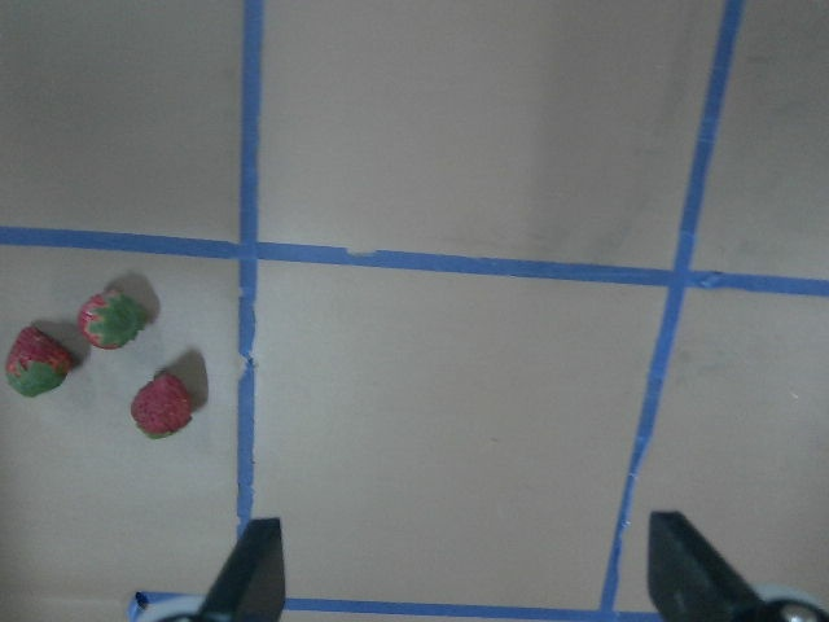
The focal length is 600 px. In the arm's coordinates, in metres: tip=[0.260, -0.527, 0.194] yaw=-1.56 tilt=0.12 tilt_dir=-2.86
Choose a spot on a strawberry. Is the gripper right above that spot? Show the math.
Strawberry: at (39, 363)
Spot straight below the gripper: (429, 342)
Gap right in the image ≈ -0.208 m
Gap up in the image ≈ 0.003 m
Image right, in the arm's axes = (cos(yaw), sin(yaw)) = (cos(-1.56), sin(-1.56)) = (0.011, -1.000)
Image up, in the arm's axes = (-sin(yaw), cos(yaw)) = (1.000, 0.011)
Move = gap right * image right + gap up * image up = -0.208 * (0.011, -1.000) + 0.003 * (1.000, 0.011) = (0.001, 0.208) m
New position = tip + move = (0.260, -0.527) + (0.001, 0.208) = (0.261, -0.319) m
Length of the move = sqrt(0.001^2 + 0.208^2) = 0.208 m
Lined up (within 0.02 m)? 0.208 >= 0.02, so no
